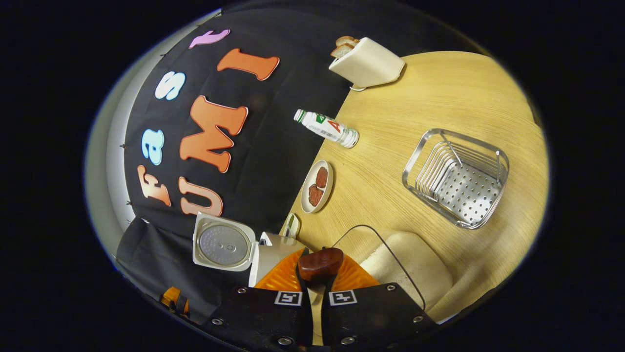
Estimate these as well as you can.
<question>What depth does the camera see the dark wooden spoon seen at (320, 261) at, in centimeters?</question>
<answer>9.3</answer>
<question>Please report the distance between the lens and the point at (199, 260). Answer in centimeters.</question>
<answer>36.9</answer>
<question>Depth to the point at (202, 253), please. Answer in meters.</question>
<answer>0.385</answer>
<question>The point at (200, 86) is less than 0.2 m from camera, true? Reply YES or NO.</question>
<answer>NO</answer>
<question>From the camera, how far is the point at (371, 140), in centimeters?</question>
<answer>34.4</answer>
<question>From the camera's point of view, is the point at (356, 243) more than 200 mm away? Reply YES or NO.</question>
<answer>YES</answer>
